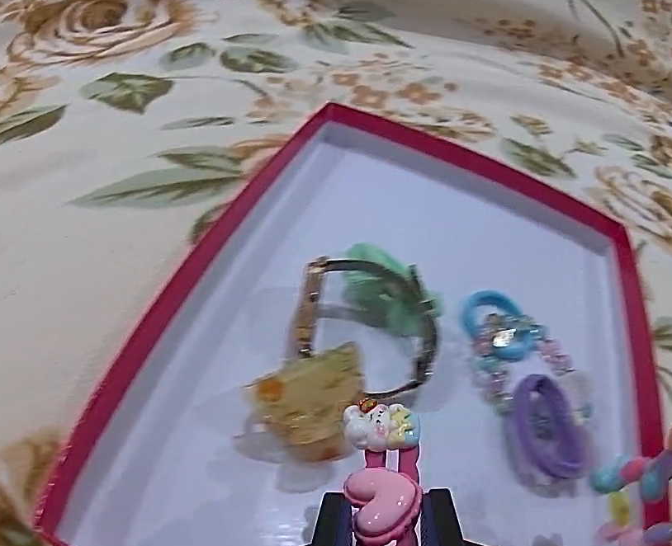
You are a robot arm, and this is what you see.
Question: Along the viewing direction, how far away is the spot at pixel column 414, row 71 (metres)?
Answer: 0.438 m

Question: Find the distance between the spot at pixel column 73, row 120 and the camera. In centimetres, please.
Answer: 34.0 cm

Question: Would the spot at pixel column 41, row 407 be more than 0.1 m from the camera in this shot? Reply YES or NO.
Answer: YES

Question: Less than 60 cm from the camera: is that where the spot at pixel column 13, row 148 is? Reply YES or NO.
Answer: YES

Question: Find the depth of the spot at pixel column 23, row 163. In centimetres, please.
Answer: 29.8 cm

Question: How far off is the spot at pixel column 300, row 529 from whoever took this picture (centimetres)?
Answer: 15.8 cm

